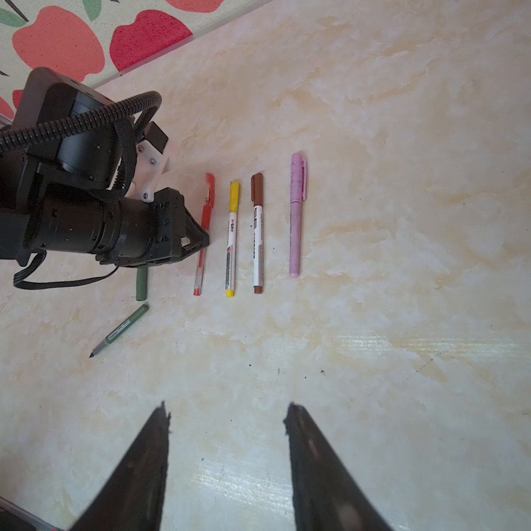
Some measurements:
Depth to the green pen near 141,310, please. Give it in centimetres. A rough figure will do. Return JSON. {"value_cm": 41}
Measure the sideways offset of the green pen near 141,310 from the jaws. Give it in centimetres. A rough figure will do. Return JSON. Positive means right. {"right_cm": -12}
